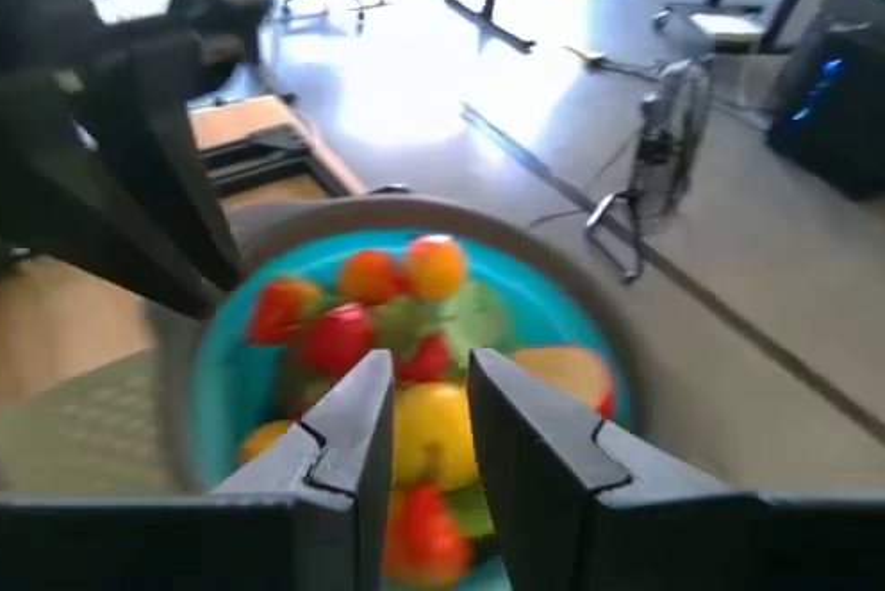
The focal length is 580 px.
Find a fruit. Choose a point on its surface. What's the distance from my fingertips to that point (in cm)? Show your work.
Where the fingertips would meet: at (440, 369), depth: about 10.9 cm
Fruit: at (434, 254), depth: about 26.4 cm
Forward = object depth - fingertip depth = 26.4 - 10.9 = 15.5 cm
Right of the fingertips: about 1.2 cm
Down from the fingertips: about -2.6 cm
Total distance = sqrt(forward^2 + right^2 + down^2) = sqrt(15.5^2 + 1.2^2 + (-2.6)^2) = 15.8 cm
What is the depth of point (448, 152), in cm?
230.5
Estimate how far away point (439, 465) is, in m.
0.216
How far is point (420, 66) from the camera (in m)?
2.827
